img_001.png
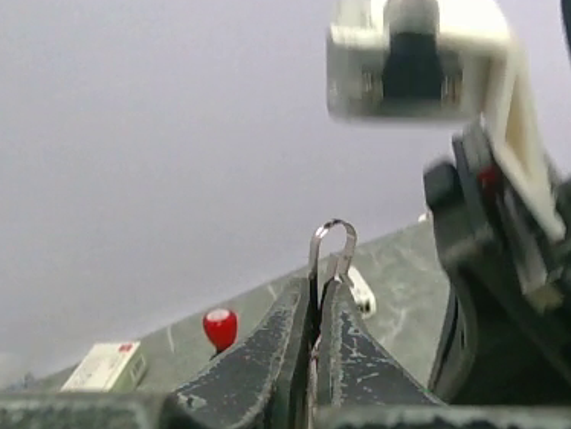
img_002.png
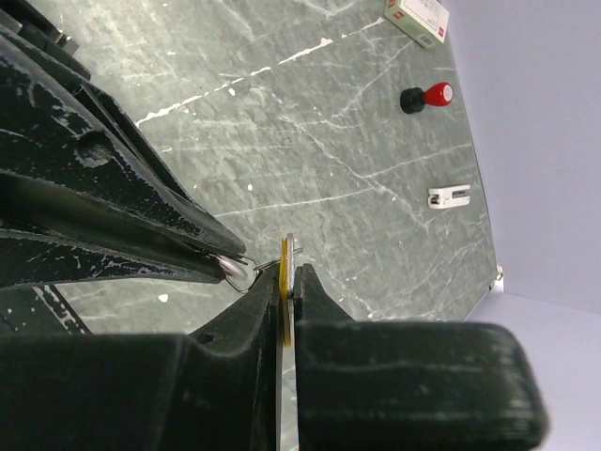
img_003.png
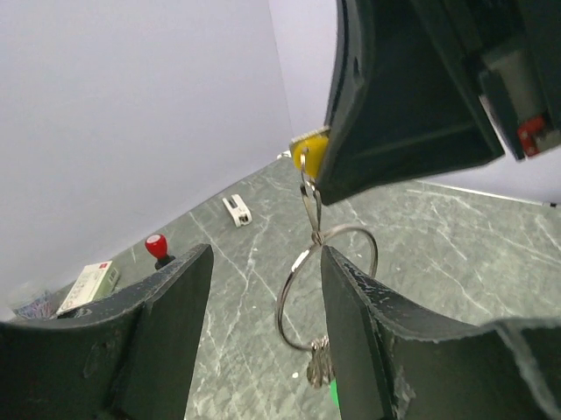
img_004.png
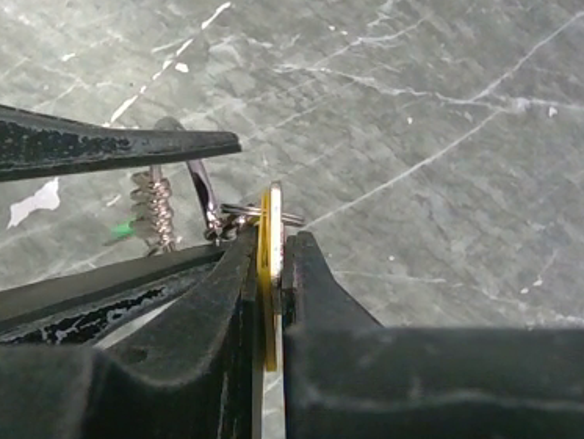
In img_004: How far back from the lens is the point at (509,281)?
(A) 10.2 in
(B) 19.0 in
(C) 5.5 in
B
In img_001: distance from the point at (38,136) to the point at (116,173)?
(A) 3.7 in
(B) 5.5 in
A
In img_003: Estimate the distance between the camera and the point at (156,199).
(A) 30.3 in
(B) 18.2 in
A
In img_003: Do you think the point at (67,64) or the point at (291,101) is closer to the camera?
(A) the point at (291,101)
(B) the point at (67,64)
B
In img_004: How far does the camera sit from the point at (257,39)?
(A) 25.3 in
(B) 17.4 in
B
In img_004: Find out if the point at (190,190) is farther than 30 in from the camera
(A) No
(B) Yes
A
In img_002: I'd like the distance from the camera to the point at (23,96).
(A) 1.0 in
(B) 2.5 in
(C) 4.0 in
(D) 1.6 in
B
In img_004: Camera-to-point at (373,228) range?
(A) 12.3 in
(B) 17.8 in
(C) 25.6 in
B
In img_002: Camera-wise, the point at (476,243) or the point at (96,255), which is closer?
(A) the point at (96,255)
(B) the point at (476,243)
A
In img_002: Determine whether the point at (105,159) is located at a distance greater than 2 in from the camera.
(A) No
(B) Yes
B
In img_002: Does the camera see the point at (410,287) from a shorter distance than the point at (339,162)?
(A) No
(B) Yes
A
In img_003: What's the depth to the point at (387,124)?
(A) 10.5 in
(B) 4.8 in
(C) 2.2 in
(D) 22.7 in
B
